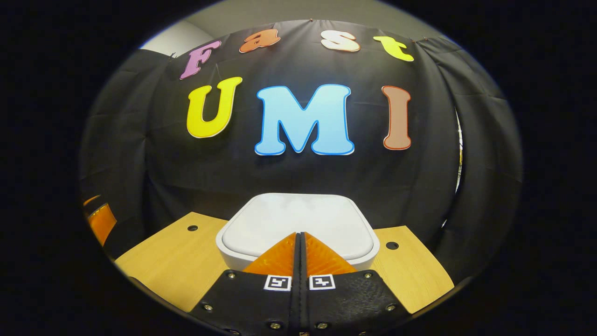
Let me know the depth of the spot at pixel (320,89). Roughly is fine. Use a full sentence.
The camera is separated from the spot at pixel (320,89) by 441 mm.

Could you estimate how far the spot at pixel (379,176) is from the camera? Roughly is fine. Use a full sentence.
The depth at the spot at pixel (379,176) is 522 mm.

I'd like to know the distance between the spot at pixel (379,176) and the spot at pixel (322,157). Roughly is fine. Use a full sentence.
A straight line from the spot at pixel (379,176) to the spot at pixel (322,157) would be 248 mm long.

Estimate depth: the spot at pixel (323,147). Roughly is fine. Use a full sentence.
Measured from the camera, the spot at pixel (323,147) is 476 mm away.

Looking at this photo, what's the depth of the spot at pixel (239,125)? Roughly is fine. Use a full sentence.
The distance between the lens and the spot at pixel (239,125) is 501 mm.

